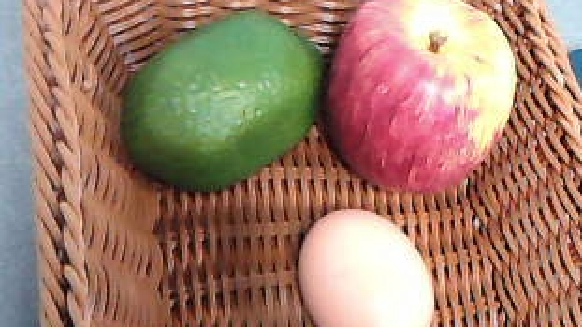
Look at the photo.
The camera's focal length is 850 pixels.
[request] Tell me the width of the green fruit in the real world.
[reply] 52 millimeters
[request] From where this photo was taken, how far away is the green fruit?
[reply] 290 millimeters
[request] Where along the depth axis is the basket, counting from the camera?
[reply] 307 millimeters
